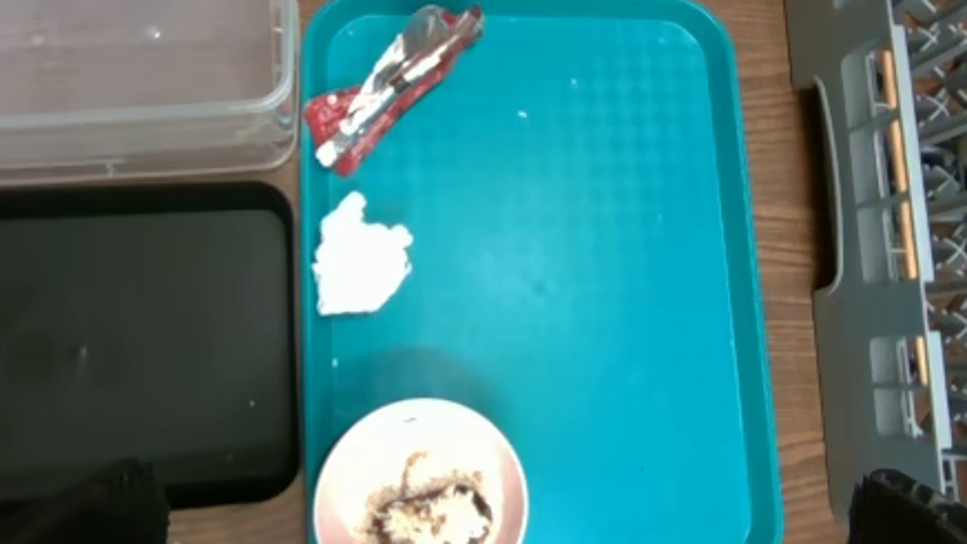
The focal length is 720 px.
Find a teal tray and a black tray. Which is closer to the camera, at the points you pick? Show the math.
Teal tray: at (569, 319), depth ≈ 48.4 cm
Black tray: at (49, 328), depth ≈ 43.1 cm
Comparison: 43.1 < 48.4
Answer: black tray
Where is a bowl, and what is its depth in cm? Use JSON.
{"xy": [417, 427], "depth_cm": 43.2}
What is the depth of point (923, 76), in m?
0.550
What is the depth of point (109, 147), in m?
0.402
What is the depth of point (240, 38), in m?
0.475
